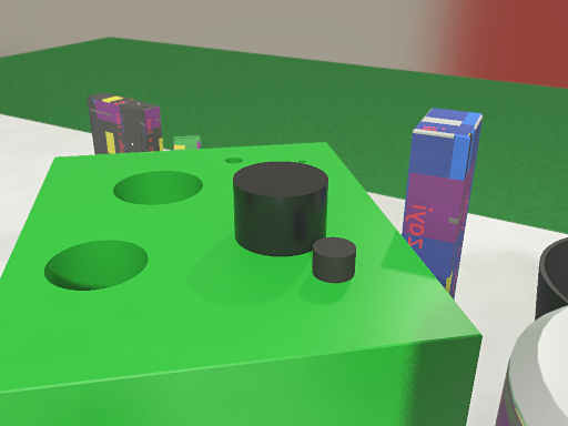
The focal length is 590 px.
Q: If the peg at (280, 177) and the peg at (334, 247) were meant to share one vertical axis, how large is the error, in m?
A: 0.04 m
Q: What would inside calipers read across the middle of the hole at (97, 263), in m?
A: 0.04 m
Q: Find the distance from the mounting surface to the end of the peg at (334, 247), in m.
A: 0.01 m
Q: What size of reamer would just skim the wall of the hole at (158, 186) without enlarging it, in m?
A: 0.04 m
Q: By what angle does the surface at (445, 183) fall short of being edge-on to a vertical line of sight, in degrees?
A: 0°
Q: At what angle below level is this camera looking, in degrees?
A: 25°
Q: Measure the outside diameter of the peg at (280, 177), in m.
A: 0.04 m
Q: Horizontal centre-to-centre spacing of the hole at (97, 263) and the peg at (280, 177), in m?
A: 0.07 m
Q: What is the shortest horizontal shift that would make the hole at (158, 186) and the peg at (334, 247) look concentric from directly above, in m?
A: 0.11 m
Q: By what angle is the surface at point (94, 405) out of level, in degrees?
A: 90°
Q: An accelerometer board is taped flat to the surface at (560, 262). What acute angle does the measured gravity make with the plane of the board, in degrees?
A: 6°
